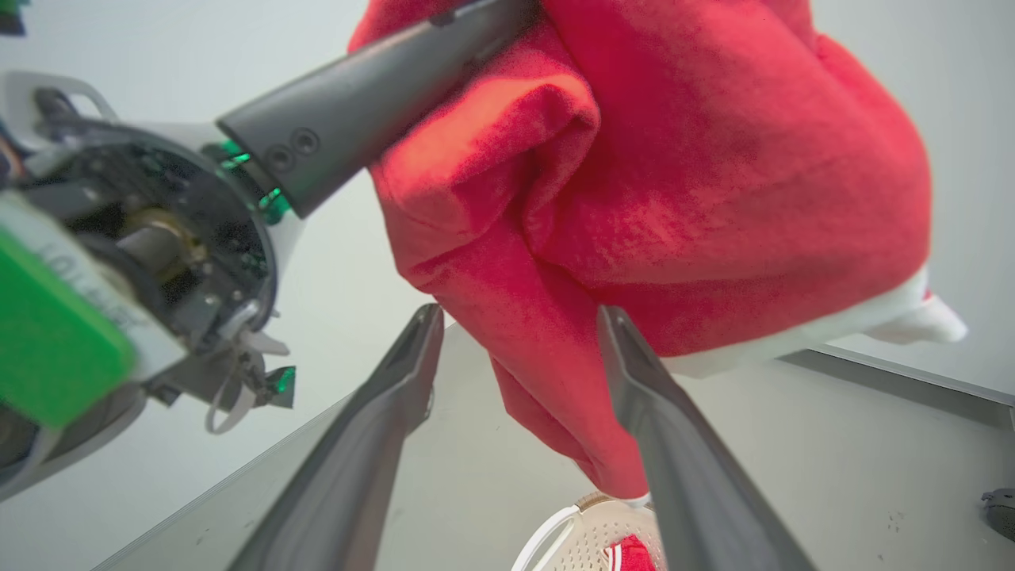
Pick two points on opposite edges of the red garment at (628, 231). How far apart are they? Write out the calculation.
True span ≈ 12.6 cm
Edges: (483, 344), (852, 58)
Span in the image = √((852 − 483)² + (344 − 58)²) = 467 px
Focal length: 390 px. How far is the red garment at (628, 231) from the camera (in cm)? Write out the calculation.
Distance = focal length × true span ÷ span in the image = 390 × 12.6 ÷ 467 = 10.5 cm
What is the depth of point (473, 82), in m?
0.101
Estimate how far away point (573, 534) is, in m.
0.441
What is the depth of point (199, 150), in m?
0.071
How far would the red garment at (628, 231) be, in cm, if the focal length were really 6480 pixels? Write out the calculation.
Distance = focal length × true span ÷ span in the image = 6480 × 12.6 ÷ 467 = 174.8 cm
